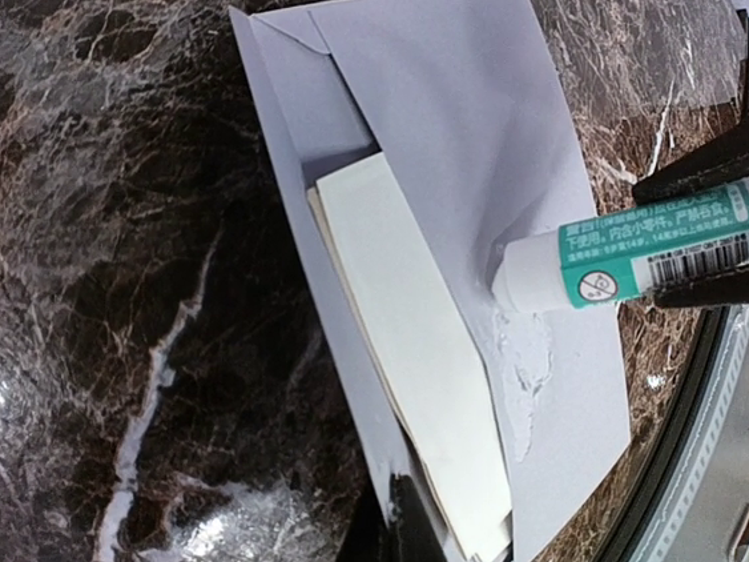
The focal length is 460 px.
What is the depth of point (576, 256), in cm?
10.5
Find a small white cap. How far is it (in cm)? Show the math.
Location: (528, 284)
Edges: (521, 239), (534, 312)
Span in the image = sqrt((534 - 521)^2 + (312 - 239)^2) = 74 px
Actual span: about 2.0 cm
Distance from the camera = focal length * actual span / span in the image = 460 * 2.0 / 74 = 12.4 cm
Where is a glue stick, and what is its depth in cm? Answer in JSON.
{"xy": [623, 256], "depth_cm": 9.7}
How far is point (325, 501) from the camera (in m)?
0.114
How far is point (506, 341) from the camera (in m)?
0.140
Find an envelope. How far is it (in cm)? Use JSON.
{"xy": [439, 80], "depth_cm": 12.9}
